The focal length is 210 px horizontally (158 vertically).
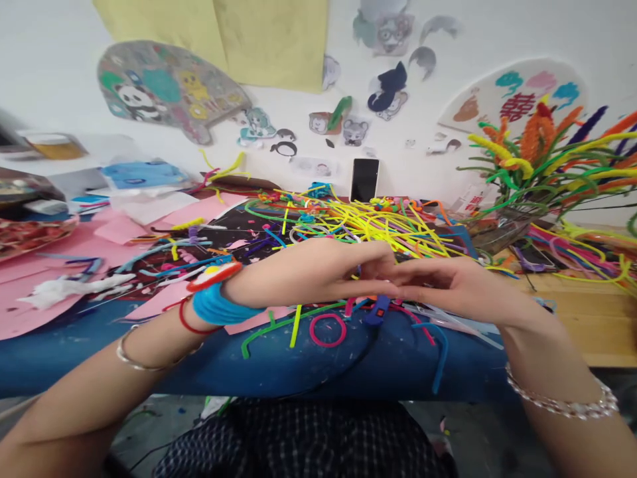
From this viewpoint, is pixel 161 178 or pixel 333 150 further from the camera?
pixel 333 150

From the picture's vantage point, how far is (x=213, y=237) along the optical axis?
456 mm

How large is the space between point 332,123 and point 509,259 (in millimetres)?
610

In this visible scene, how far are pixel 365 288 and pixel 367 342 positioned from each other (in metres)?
0.188

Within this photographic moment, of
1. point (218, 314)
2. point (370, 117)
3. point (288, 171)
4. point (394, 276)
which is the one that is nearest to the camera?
point (218, 314)

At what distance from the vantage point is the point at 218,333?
28.2cm

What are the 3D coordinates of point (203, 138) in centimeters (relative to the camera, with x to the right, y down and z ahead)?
(-29.3, -34.3, 58.9)

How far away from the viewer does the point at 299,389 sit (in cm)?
27.0

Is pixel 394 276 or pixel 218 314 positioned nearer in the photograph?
pixel 218 314

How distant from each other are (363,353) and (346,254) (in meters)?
0.231

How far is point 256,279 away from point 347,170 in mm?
572

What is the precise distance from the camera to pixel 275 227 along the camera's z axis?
481mm

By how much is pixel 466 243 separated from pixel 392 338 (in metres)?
0.334

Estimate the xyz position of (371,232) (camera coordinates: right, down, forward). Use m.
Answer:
(0.123, -0.019, 0.476)

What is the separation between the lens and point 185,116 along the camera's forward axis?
0.546 meters

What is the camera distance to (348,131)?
1.765 feet

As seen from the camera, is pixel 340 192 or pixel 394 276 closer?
pixel 394 276

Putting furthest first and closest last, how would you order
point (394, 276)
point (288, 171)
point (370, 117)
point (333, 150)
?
point (288, 171)
point (333, 150)
point (370, 117)
point (394, 276)

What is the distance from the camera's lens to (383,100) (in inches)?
18.81

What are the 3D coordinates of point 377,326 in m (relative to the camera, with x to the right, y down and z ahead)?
(0.084, 0.165, 0.285)

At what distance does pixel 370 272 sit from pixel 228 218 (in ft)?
1.341

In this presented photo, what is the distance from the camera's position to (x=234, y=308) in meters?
0.148

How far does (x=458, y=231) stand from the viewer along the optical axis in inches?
18.96
